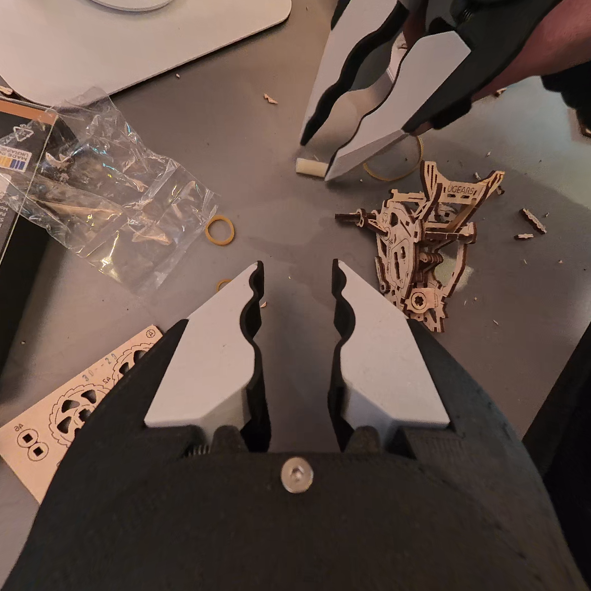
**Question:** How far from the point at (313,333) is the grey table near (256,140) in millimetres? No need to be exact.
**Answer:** 152

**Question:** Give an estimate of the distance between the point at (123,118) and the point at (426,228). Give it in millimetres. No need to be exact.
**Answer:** 212

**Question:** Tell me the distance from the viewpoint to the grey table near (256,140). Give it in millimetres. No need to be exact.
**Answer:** 200

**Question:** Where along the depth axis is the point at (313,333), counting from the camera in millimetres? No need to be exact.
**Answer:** 185

